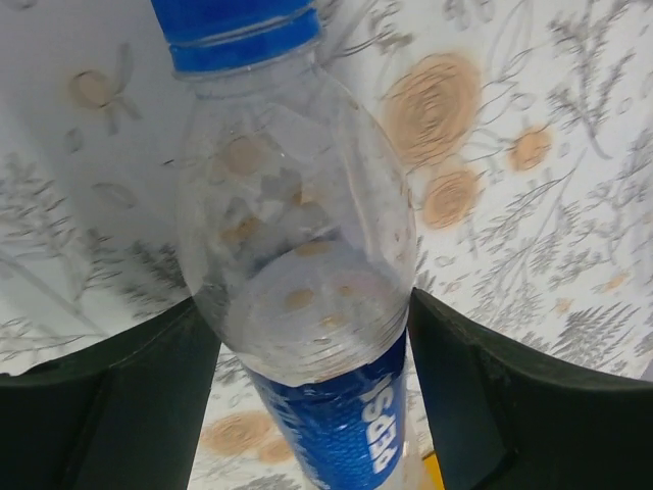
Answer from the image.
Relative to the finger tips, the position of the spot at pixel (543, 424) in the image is lower.
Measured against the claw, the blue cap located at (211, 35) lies left.
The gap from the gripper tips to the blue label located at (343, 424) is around 46 millimeters.
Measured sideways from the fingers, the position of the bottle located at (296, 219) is 4 millimeters left.
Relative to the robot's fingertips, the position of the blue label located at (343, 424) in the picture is lower.
